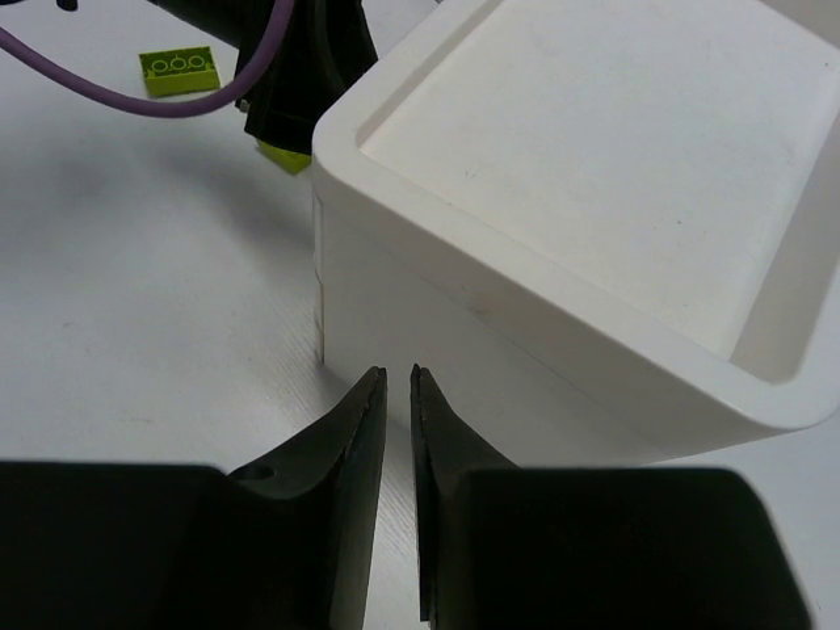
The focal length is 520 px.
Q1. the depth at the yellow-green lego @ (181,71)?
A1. Close to 0.471 m.

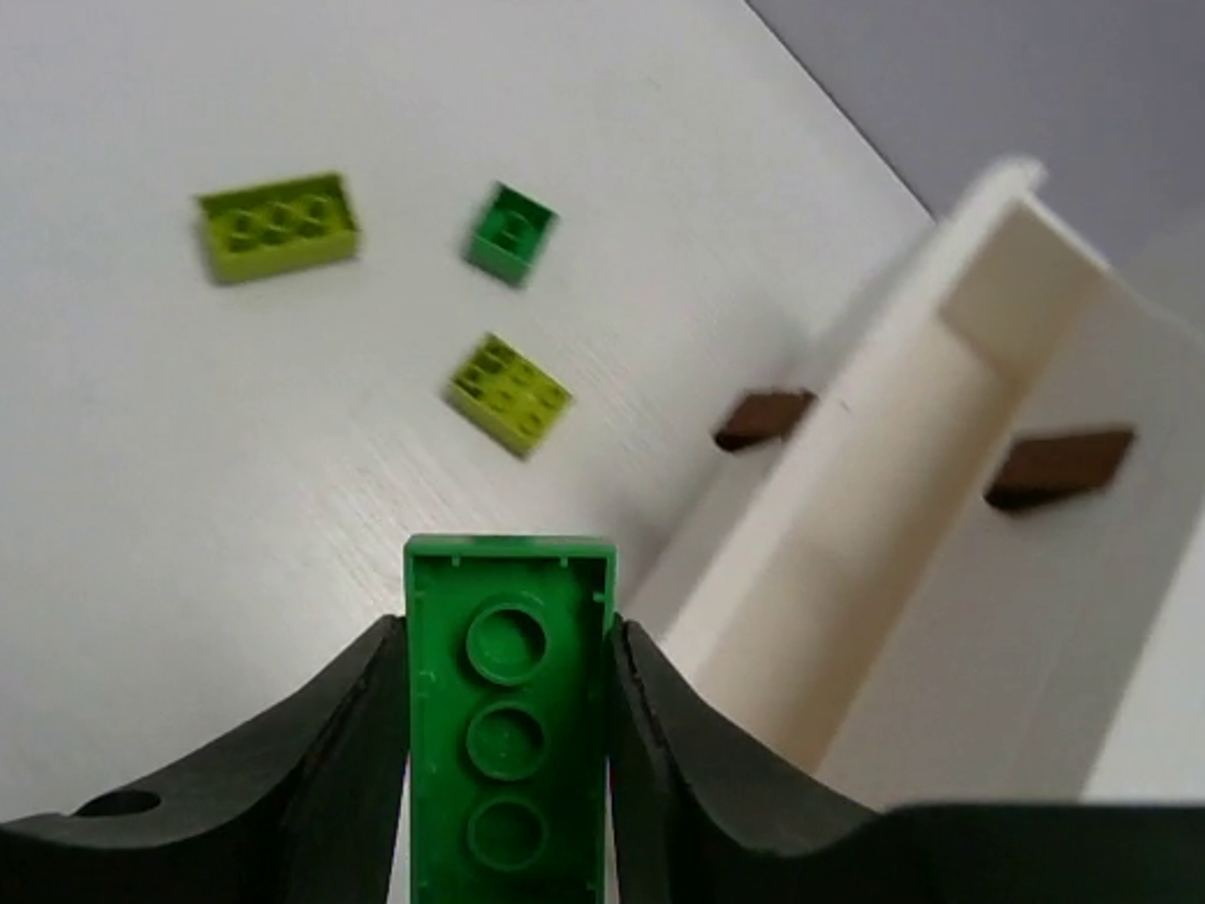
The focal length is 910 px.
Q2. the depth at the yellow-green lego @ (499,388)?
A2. Close to 0.398 m.

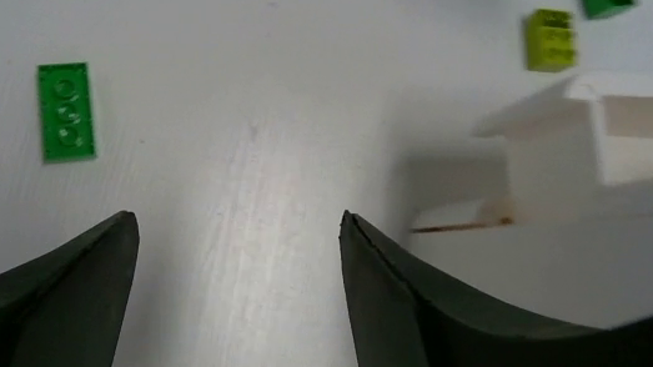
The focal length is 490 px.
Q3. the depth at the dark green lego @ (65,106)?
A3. Close to 0.318 m.

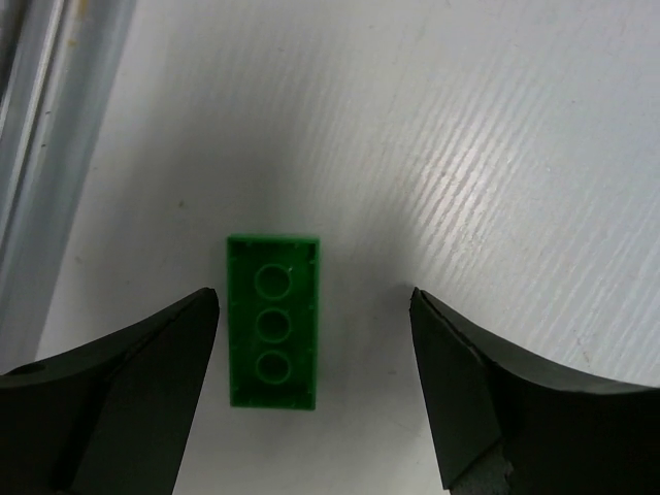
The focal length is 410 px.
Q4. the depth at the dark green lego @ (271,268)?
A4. Close to 0.140 m.

